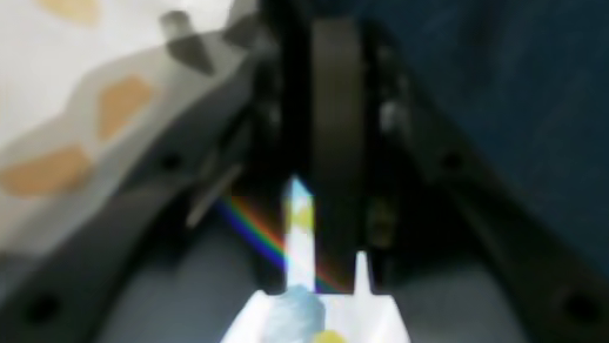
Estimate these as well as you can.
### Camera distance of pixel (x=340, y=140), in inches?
4 in

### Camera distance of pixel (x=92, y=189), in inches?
4 in

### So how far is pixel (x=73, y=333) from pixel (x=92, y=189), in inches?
2 in

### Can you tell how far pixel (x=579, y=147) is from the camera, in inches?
6 in

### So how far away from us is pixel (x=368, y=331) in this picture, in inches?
5 in

